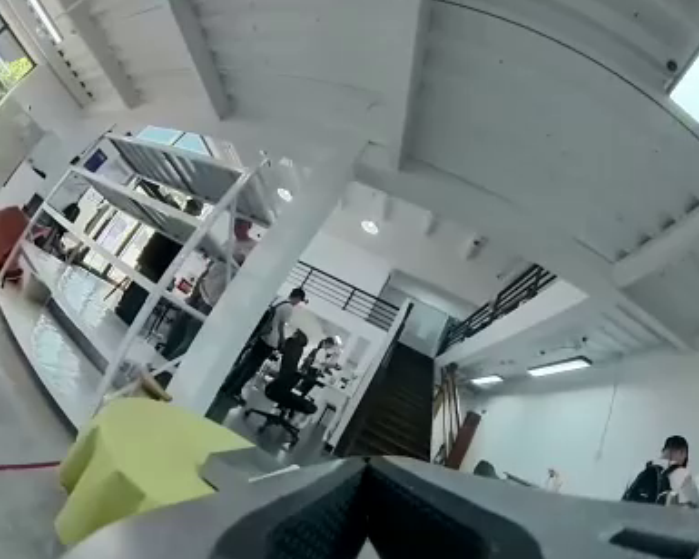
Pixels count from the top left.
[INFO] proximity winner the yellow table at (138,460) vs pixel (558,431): The yellow table at (138,460)
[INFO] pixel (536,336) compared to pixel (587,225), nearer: Pixel (587,225)
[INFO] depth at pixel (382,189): 234 cm
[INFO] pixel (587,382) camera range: 282 cm
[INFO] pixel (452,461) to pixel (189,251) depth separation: 146 cm
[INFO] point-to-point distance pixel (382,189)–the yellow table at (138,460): 234 cm
